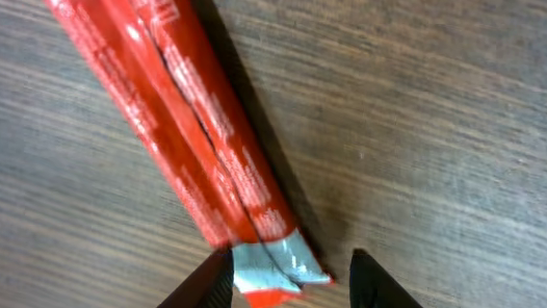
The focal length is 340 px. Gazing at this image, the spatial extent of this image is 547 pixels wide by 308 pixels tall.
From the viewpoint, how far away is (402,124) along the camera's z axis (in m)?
0.077

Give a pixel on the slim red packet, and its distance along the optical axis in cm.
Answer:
(170,100), 8.0 cm

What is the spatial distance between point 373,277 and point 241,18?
64mm

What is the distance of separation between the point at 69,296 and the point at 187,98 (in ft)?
0.457

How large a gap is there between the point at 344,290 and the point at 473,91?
77mm

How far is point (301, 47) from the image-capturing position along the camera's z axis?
2.88 inches

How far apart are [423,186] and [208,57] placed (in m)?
0.062

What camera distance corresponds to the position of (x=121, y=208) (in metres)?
0.119

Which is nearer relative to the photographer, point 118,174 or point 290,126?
point 290,126

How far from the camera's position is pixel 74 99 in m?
0.097

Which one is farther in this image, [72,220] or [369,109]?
[72,220]

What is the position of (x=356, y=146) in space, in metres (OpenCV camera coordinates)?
(0.021, -0.002, 0.083)

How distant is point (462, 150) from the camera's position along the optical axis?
0.251 ft

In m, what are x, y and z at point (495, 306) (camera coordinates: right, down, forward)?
(0.068, 0.047, 0.101)

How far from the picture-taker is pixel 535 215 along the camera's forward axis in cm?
8.1

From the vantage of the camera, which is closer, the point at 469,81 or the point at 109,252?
the point at 469,81

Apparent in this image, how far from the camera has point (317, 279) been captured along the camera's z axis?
4.07 inches

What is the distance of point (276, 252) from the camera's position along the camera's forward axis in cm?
9.7
